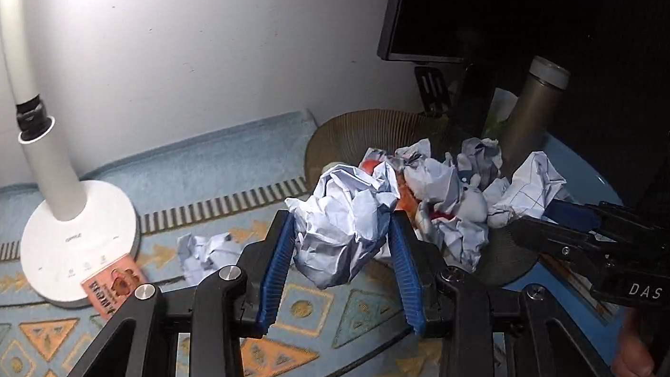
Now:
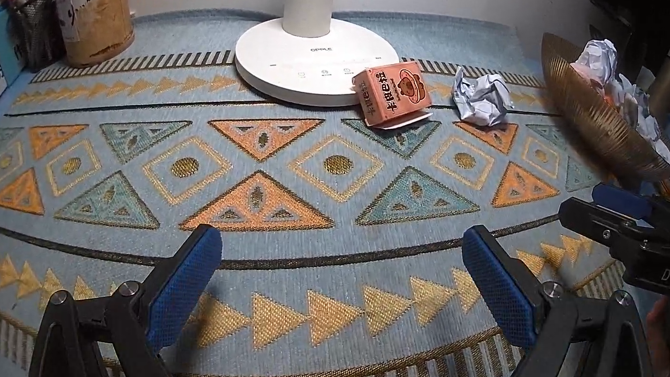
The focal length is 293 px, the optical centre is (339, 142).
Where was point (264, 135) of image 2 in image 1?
[47, 337]
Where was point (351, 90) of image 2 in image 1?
[86, 292]
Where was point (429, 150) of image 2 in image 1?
hidden
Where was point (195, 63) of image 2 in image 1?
[6, 258]
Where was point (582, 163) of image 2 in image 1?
[374, 291]
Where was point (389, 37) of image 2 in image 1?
[151, 182]
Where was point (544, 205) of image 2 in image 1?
out of view
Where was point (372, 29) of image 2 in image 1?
[135, 175]
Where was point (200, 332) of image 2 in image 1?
out of view
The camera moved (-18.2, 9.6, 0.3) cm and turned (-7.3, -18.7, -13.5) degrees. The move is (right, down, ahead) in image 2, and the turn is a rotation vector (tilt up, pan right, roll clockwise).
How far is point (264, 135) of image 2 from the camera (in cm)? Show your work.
Same point in image 1: (47, 337)
Lens distortion: too large to triangulate
Depth by eye: about 20.0 cm
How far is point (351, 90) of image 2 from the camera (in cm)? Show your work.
Same point in image 1: (86, 292)
Lens distortion: too large to triangulate
Depth by eye: about 22.3 cm
